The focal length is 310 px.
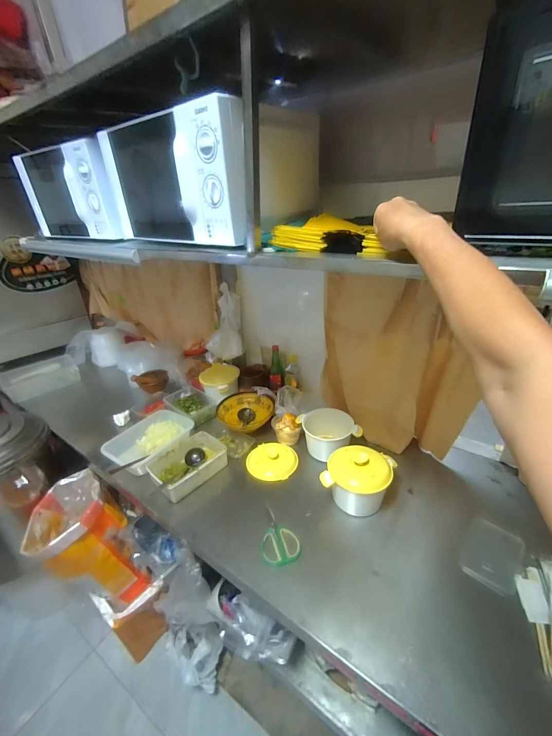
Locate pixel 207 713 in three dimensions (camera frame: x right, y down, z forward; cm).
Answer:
(-26.4, 133.0, 120.9)

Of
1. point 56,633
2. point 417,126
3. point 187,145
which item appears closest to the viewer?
point 187,145

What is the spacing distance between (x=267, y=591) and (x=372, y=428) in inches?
25.95

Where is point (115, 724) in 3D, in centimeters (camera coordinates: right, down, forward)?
(-62.1, 138.3, 121.9)

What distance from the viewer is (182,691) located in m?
1.25

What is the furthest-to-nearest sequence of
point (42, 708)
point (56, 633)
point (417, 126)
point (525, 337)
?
1. point (56, 633)
2. point (42, 708)
3. point (417, 126)
4. point (525, 337)

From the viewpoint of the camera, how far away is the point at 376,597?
0.72 meters

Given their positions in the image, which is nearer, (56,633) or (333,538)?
(333,538)

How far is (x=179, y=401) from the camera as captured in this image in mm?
1457

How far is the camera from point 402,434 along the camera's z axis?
113.5 centimetres

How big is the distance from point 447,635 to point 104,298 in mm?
2472

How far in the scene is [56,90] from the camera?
780mm

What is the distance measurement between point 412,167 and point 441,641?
4.557ft

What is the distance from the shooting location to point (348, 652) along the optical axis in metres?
0.65

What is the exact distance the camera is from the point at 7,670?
141.2 cm

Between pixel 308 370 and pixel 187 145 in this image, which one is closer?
pixel 187 145

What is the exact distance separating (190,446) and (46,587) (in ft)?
4.29

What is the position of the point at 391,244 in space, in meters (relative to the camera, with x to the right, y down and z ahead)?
(0.158, -0.168, 0.429)

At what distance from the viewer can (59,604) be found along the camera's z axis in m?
1.55

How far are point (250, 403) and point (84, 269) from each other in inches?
65.78

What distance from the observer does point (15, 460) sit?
1205 millimetres

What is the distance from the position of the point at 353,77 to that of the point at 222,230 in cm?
82.6

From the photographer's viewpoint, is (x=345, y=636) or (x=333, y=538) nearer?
(x=345, y=636)
